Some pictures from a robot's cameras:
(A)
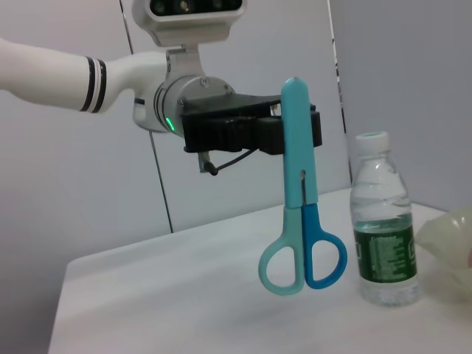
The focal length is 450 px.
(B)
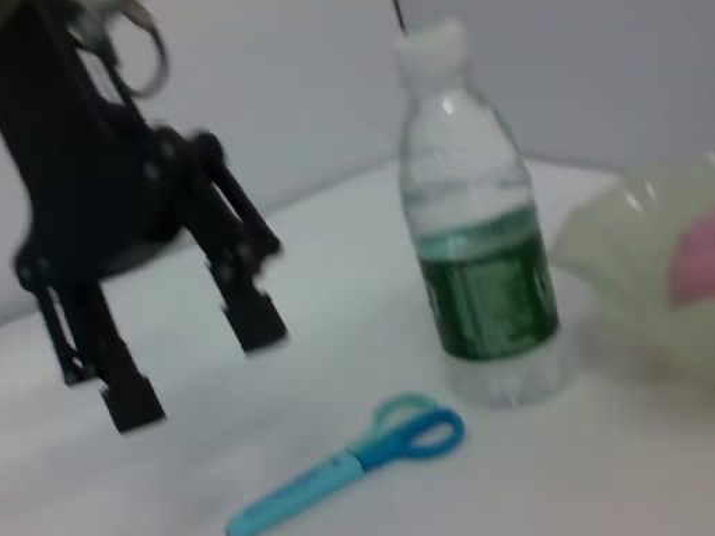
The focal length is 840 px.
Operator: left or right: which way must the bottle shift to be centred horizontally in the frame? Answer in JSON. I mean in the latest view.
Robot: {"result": "left"}
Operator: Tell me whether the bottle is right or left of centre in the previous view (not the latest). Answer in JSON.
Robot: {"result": "right"}
